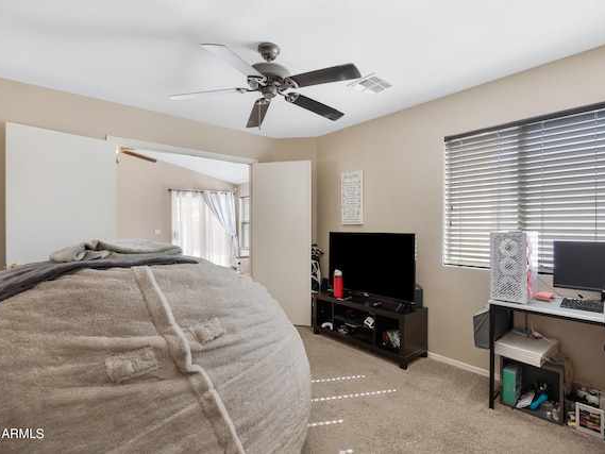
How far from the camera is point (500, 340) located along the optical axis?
2.12m

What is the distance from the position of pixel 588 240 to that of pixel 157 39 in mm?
3222

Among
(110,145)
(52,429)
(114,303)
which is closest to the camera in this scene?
(52,429)

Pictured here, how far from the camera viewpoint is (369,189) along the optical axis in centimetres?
346

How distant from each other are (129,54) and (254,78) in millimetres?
987

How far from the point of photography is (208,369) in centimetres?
104

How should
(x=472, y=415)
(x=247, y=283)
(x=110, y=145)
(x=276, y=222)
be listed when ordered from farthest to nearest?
(x=276, y=222), (x=110, y=145), (x=472, y=415), (x=247, y=283)

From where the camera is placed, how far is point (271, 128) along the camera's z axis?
149 inches

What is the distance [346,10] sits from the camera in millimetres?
1702

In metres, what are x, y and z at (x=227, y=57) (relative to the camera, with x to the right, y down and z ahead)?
(-0.42, -0.95, 1.71)

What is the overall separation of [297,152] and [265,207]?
93cm

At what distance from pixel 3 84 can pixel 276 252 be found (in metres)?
2.96

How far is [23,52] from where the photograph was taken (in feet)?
7.20

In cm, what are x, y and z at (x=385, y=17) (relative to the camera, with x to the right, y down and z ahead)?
(49, -123, 175)

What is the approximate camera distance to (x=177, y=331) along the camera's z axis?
103cm

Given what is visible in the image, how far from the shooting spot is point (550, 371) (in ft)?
6.78

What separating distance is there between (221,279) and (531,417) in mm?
2213

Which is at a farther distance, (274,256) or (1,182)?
(274,256)

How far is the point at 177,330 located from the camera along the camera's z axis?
1.03 meters

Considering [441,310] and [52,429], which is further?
[441,310]

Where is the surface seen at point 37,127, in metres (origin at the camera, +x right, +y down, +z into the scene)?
(-2.32, -0.88, 2.69)

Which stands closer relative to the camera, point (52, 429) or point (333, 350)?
point (52, 429)

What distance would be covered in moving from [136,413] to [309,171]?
3231 mm
